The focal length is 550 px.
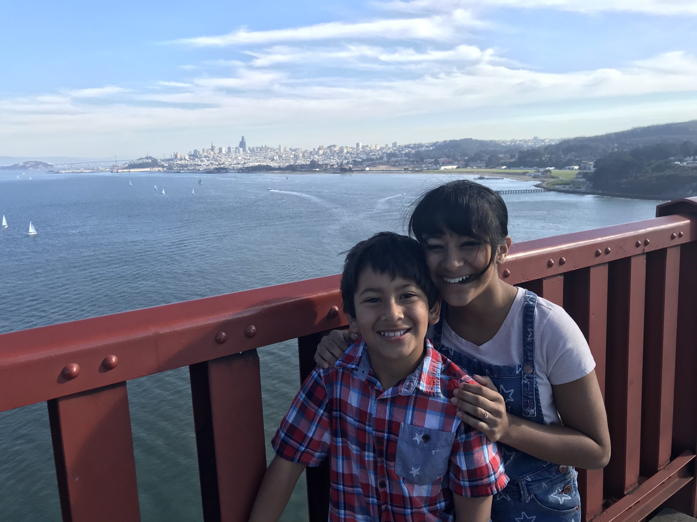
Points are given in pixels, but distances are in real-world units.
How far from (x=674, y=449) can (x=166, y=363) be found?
2061mm

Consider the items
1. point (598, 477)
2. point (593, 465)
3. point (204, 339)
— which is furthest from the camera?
point (598, 477)

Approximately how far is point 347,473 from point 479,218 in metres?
0.63

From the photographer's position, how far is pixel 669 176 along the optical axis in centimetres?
4872

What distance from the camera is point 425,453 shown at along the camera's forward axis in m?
1.08

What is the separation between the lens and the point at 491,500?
3.88ft

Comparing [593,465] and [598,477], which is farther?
[598,477]

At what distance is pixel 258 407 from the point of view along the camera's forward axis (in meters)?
1.14

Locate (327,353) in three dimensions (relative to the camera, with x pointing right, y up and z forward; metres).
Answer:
(-0.04, -0.19, 1.16)

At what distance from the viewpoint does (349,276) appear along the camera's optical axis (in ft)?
3.87

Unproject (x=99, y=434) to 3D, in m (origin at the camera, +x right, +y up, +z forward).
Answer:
(-0.42, -0.30, 0.94)

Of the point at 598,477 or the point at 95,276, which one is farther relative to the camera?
the point at 95,276

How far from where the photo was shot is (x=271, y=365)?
14469 millimetres

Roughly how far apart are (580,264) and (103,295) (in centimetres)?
2333

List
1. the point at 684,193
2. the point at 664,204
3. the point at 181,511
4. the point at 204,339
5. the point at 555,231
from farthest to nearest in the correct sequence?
the point at 684,193
the point at 555,231
the point at 181,511
the point at 664,204
the point at 204,339

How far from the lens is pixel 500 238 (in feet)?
4.20

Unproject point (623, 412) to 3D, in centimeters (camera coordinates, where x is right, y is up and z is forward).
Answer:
(94, -52, 189)

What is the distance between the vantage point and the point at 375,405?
1.13 m

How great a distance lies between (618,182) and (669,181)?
21.5 feet

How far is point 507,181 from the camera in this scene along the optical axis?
75125 mm

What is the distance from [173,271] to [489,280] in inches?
1035

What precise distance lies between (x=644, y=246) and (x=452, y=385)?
3.64ft
